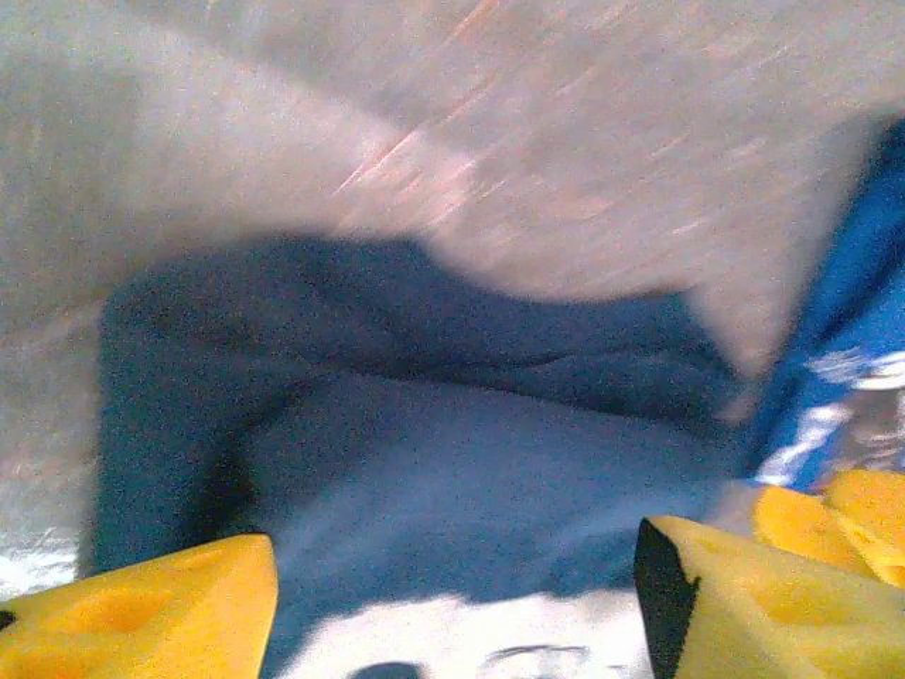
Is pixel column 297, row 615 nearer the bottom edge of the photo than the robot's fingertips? yes
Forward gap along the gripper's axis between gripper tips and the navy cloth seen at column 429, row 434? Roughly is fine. 5 centimetres
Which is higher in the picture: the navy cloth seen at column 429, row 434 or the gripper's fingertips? the navy cloth seen at column 429, row 434
